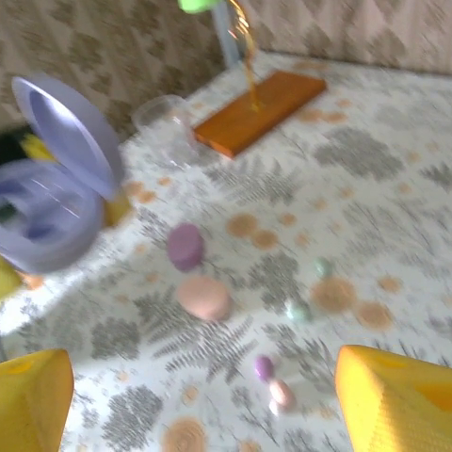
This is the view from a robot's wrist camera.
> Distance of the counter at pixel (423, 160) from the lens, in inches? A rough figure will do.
17 in
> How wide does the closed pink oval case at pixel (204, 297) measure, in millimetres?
43 mm
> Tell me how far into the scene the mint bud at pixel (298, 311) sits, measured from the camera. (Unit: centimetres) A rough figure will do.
35 cm
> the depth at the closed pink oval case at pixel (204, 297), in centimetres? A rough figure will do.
38 cm
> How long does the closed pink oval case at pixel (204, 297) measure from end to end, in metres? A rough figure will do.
0.06 m
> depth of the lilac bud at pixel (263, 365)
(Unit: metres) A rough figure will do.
0.33 m
